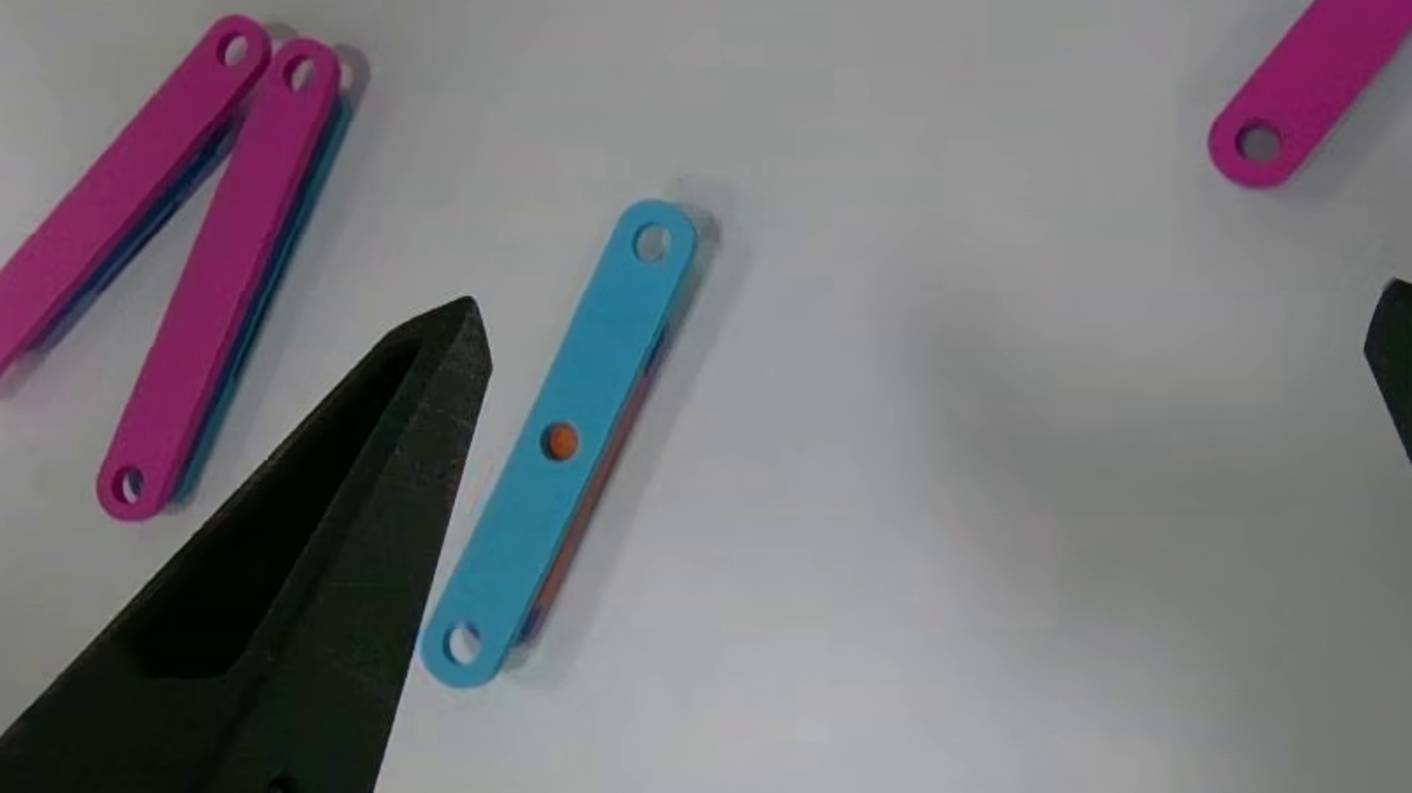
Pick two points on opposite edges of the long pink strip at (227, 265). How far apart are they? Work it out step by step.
True size: about 12.8 cm
Edge pixels: (123, 518), (319, 44)
Size in the image = sqrt((319 - 123)^2 + (518 - 44)^2) = 513 px
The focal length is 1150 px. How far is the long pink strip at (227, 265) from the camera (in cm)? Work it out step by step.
Distance = focal length * true size / size in the image = 1150 * 12.8 / 513 = 28.7 cm
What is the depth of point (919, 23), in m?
0.27
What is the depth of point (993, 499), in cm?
25.0
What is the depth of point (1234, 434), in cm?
24.2
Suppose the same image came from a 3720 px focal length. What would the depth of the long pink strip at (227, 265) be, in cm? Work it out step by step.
Distance = focal length * true size / size in the image = 3720 * 12.8 / 513 = 92.8 cm
